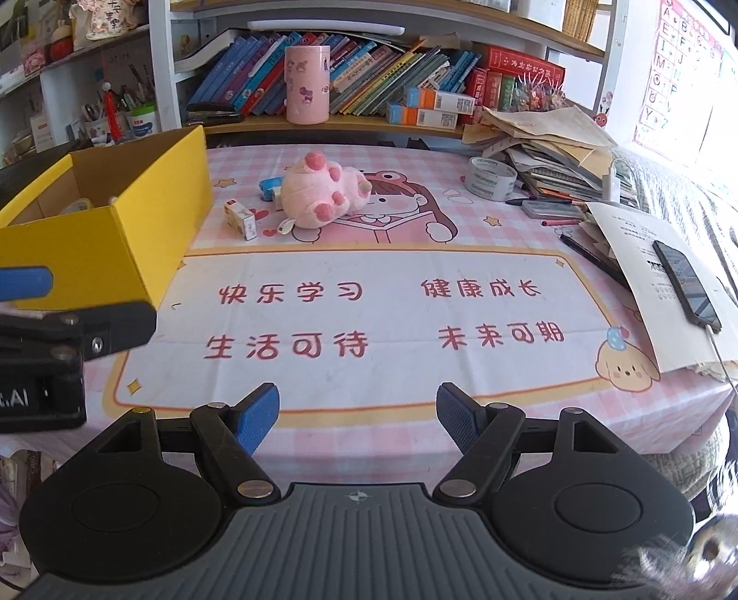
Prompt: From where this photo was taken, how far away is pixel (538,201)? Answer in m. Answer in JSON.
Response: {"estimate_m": 0.48}

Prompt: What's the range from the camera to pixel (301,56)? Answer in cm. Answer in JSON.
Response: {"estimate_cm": 50}

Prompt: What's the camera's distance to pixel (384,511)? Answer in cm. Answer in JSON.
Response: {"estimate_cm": 5}

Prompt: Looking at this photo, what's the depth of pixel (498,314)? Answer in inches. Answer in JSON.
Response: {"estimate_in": 12}

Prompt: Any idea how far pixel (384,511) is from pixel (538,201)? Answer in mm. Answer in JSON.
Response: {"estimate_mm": 554}

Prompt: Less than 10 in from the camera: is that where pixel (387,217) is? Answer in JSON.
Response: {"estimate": false}

